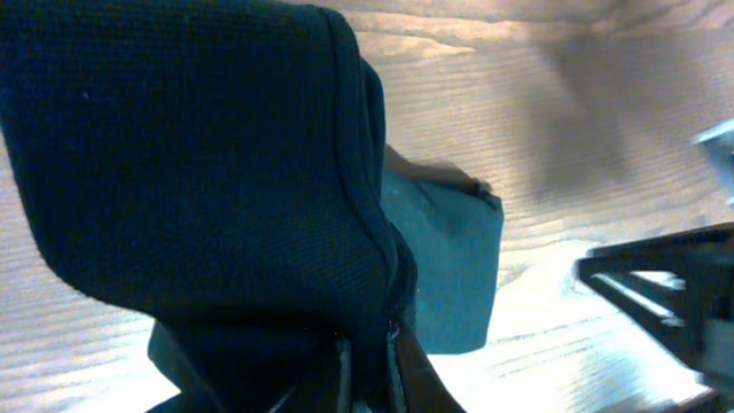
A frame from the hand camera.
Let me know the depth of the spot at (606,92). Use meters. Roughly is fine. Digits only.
0.32
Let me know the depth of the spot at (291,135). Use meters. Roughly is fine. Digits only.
0.08
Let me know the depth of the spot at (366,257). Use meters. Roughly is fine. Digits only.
0.08
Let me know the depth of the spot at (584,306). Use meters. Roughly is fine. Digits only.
0.34
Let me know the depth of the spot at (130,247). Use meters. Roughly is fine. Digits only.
0.07
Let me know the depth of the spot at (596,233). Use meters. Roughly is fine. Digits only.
0.34
